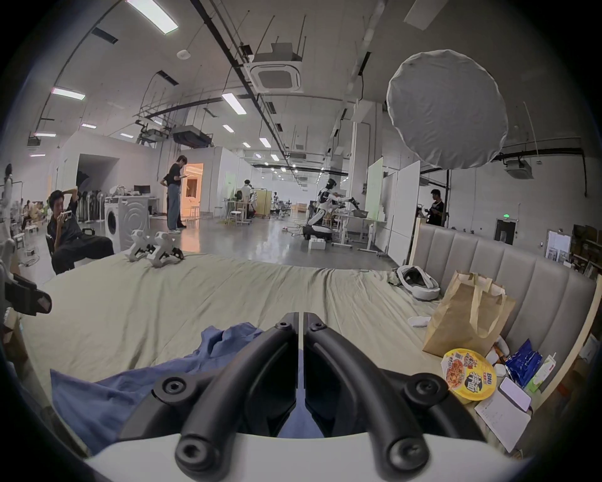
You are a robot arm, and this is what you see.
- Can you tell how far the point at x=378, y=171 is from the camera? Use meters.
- Approximately 3.670 m.
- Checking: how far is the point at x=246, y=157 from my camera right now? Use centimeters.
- Approximately 719.7 cm.
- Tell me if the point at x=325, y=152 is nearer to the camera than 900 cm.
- Yes.
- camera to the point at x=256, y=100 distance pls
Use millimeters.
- Approximately 3721 mm.
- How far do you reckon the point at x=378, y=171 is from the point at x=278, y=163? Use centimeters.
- Approximately 475.8 cm.
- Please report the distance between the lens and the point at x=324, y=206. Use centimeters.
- Approximately 421.8 cm.
